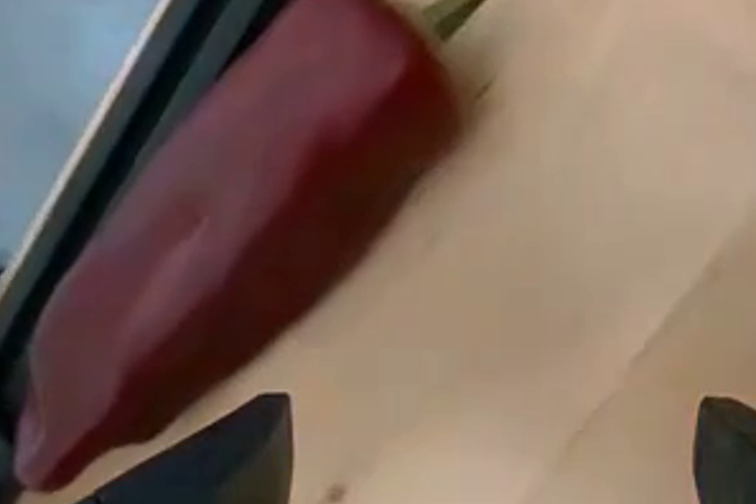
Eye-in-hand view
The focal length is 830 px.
What's the dark red chili's width? I need it in centimetres. No need to be exact.

around 4 cm

